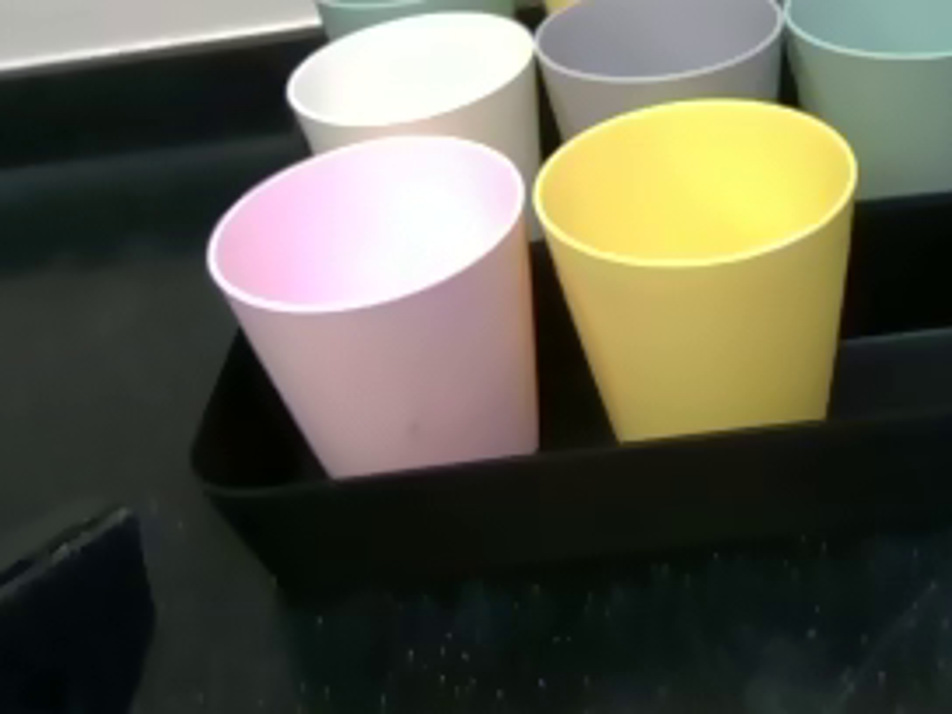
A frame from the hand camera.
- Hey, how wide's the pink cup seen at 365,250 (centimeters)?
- 6.3 centimetres
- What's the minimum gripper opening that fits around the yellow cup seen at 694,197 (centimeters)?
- 6.2 centimetres
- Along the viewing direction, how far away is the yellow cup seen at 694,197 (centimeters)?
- 29.5 centimetres
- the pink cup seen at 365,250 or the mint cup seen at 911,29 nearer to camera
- the pink cup
